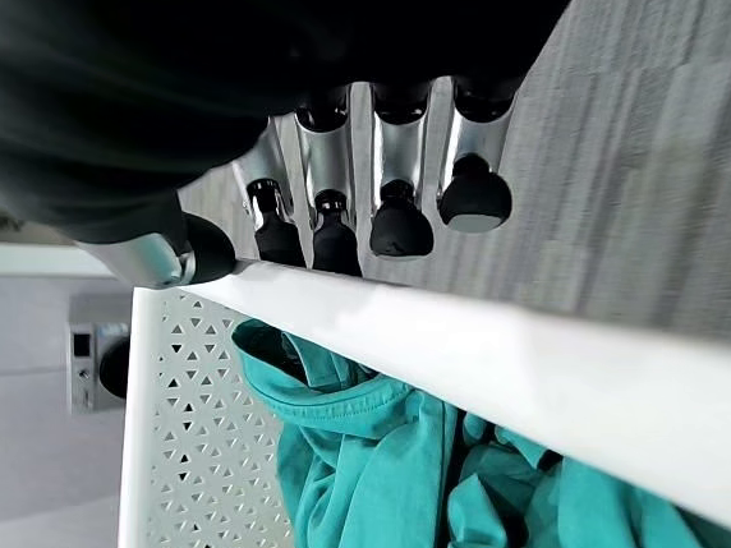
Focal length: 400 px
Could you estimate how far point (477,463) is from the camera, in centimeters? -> Looks like 14.8 centimeters.
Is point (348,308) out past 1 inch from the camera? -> Yes
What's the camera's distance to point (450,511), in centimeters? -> Roughly 14.0 centimeters from the viewpoint.
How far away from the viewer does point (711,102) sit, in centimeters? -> It's 59.7 centimeters away.
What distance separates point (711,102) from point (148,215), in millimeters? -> I get 778 millimeters.
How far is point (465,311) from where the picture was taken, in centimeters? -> The depth is 5.9 centimeters.
